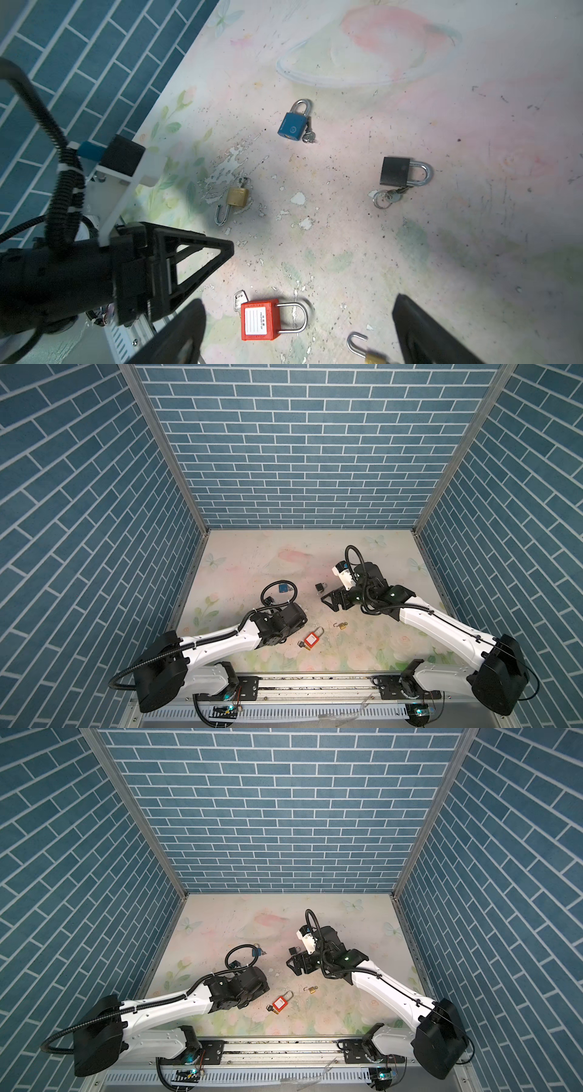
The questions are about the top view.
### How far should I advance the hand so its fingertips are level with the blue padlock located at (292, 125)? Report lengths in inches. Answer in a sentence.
Ignoring sideways offset, the blue padlock located at (292, 125) is ahead of the fingertips along the approach axis by 10.1 in.

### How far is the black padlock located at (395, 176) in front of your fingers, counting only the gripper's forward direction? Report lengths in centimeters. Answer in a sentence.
For the fingertips to be even with the black padlock located at (395, 176), the arm must advance 15.5 cm.

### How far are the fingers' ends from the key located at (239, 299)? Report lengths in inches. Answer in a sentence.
Right now, the key located at (239, 299) is 8.9 in from the gripper tips.

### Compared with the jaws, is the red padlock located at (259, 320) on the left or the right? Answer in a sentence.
For alignment with the red padlock located at (259, 320), the direction of travel is left.

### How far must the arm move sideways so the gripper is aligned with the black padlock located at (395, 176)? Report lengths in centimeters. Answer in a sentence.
The TCP must translate sideways to align with the black padlock located at (395, 176), by 11.6 cm to the right.

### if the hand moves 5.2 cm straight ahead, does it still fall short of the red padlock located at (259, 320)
yes

